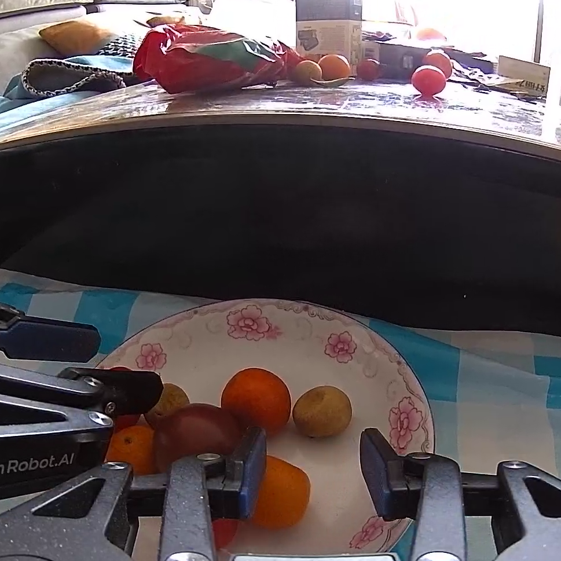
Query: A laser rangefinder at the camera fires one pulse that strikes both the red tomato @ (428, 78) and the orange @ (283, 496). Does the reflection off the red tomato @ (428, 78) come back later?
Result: yes
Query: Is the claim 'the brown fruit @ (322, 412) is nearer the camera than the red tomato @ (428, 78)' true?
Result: yes
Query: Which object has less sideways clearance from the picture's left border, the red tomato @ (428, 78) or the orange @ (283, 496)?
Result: the orange
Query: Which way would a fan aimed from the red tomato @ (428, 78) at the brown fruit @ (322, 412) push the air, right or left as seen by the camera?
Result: left
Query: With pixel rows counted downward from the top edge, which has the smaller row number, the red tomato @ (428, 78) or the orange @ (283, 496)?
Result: the red tomato
